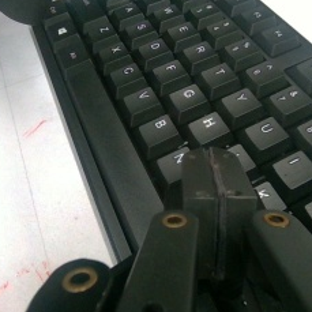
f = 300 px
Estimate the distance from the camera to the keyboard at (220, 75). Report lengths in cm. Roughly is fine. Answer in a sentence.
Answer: The estimated depth of the keyboard at (220, 75) from the camera is 14 cm.
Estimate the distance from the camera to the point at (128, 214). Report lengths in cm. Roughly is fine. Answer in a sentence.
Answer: The estimated depth of the point at (128, 214) from the camera is 11 cm.
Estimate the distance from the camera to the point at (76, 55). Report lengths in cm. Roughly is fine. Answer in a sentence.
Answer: The estimated depth of the point at (76, 55) from the camera is 16 cm.
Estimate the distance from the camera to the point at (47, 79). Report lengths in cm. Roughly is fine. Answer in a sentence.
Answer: The estimated depth of the point at (47, 79) from the camera is 18 cm.
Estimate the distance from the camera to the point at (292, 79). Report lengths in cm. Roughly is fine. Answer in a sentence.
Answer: The estimated depth of the point at (292, 79) from the camera is 14 cm.
